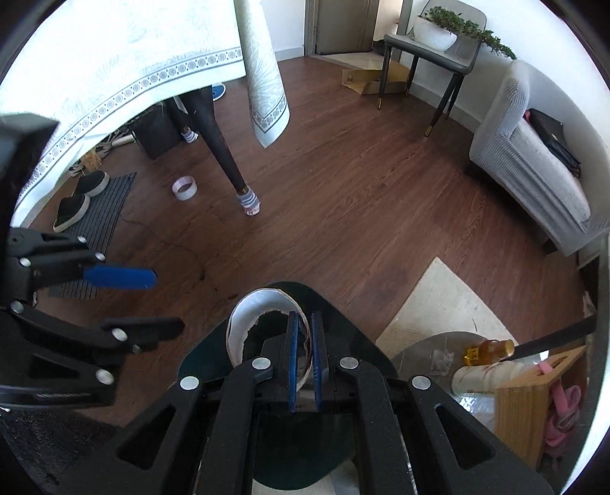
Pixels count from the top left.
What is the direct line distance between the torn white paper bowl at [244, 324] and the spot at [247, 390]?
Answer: Measured in 3D, the distance from the torn white paper bowl at [244, 324] to the spot at [247, 390] is 5.5 cm.
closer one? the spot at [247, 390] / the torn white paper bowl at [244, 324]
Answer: In the depth comparison of the spot at [247, 390] and the torn white paper bowl at [244, 324], the closer one is the spot at [247, 390].
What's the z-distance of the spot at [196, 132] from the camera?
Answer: The spot at [196, 132] lies at roughly 85.4 cm from the camera.
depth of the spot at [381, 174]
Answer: In this image, the depth of the spot at [381, 174] is roughly 77.2 cm.
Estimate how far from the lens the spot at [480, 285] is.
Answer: The estimated depth of the spot at [480, 285] from the camera is 59.1 cm.
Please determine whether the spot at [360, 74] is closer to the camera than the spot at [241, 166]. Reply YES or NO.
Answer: NO.
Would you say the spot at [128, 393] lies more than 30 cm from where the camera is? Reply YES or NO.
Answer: YES.
